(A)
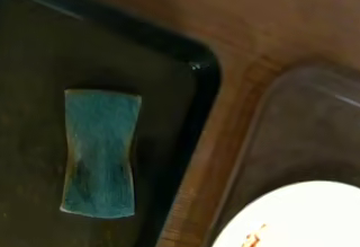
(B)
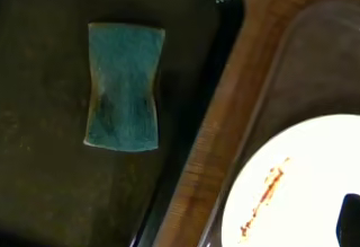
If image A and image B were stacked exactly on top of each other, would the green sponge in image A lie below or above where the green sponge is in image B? below
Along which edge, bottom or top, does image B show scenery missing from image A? bottom
